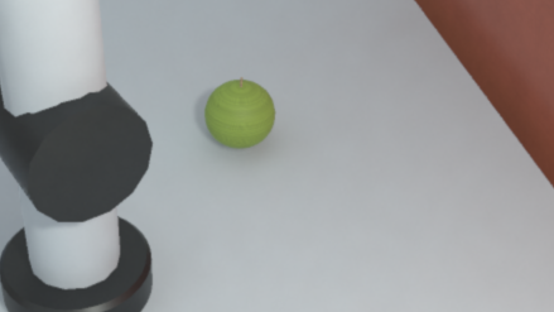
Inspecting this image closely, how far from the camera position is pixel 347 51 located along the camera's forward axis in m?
1.026

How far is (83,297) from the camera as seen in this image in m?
0.654

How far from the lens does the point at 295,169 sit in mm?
849

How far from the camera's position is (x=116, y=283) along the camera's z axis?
66.8cm

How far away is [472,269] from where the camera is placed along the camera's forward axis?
758 millimetres

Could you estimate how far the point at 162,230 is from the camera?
770 millimetres

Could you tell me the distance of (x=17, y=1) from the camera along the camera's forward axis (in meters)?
0.509
